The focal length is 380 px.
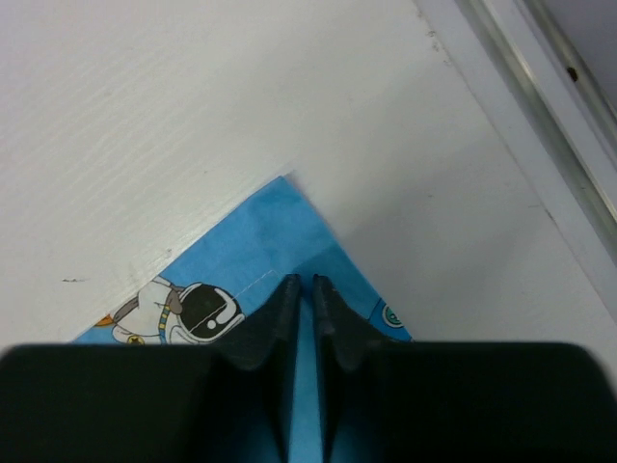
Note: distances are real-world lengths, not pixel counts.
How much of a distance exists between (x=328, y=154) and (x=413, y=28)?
56mm

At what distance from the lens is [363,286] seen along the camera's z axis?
0.489ft

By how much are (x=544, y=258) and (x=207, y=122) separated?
14.1 cm

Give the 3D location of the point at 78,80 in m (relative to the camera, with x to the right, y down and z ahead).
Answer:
(-0.092, -0.061, 0.153)

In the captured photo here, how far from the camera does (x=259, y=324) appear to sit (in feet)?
0.30

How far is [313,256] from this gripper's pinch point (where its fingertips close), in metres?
0.01

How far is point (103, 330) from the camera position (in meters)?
0.16

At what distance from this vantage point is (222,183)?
152 millimetres

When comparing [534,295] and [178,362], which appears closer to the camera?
[178,362]

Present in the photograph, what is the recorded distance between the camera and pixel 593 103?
0.532 feet

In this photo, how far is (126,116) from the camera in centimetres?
15.3

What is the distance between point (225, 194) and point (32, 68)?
96mm

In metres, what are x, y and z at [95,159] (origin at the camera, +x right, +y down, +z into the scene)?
(-0.086, -0.029, 0.155)

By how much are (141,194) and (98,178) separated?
1.9 cm

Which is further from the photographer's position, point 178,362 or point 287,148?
point 287,148

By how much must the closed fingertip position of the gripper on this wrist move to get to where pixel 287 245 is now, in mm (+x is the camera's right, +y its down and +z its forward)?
(-7, -15, 1)

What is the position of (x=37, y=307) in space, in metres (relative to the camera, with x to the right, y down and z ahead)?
(-0.117, 0.033, 0.163)

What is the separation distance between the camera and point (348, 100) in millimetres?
145

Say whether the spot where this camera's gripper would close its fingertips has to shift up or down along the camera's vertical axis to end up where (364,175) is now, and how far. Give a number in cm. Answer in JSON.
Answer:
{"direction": "up", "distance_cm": 4.2}

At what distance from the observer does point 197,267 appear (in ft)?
0.51

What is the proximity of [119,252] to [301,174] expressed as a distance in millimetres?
83

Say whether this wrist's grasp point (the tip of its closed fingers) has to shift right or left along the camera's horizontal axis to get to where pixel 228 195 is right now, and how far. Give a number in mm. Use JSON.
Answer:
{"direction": "left", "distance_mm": 31}

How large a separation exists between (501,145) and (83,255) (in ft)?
0.57

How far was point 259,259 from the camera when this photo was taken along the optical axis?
0.499 ft
